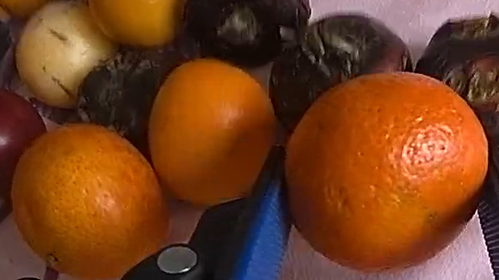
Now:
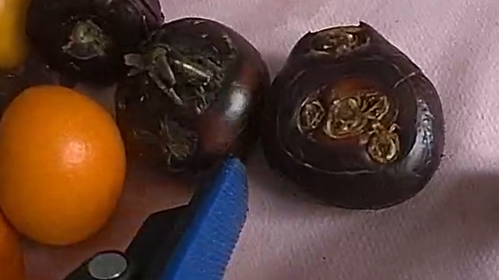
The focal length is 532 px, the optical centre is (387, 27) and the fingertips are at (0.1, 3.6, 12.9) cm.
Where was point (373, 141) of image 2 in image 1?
out of view
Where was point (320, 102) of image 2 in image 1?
[463, 74]
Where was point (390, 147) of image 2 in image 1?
out of view
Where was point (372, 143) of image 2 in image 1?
out of view
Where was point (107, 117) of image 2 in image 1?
[261, 90]
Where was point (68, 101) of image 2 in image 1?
[227, 74]
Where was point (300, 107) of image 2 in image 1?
[446, 78]
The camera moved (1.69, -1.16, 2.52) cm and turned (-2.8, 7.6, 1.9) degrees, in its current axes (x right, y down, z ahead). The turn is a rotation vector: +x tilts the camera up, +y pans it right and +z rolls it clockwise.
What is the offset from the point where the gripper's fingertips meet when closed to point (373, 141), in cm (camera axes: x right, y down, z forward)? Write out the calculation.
Same point in image 1: out of view, so can't triangulate
Depth by eye: about 11.4 cm
Right of the camera = (x - centre x) * depth / focal length = (373 - 387) * 11.4 / 532 = -0.3 cm
Down from the camera = (y - centre y) * depth / focal length = (141 - 27) * 11.4 / 532 = 2.4 cm
From the fingertips = (right, down, depth) - fingertips = (-0.3, 2.4, 11.4) - (0.1, 3.6, 12.9) = (-0.4, -1.2, -1.5) cm
If I closed now, would that point be between the fingertips? maybe
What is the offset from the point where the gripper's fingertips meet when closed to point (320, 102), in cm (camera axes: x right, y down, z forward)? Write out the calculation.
Same point in image 1: (463, 74)
Lens distortion: small
With the camera's turn undone = (463, 74) rotated by (2.8, -7.6, -1.9) degrees = (393, 46)
Parallax in x = 393 - 320 = 73 px
Pixels from centre = 393 - 387 = 6 px
Depth = (focal length * move right - pixels from centre * move ahead) / parallax = (532 * 1.69 - 6 * 2.52) / 73 = (899.08 - 15.12) / 73 = 883.96 / 73 = 12.1 cm
Right of the camera = (x - centre x) * depth / focal length = (320 - 387) * 12.1 / 532 = -1.5 cm
Down from the camera = (y - centre y) * depth / focal length = (102 - 27) * 12.1 / 532 = 1.7 cm
From the fingertips = (right, down, depth) - fingertips = (-1.5, 1.7, 12.1) - (0.1, 3.6, 12.9) = (-1.6, -1.9, -0.8) cm
If I closed now, would that point be between the fingertips? no
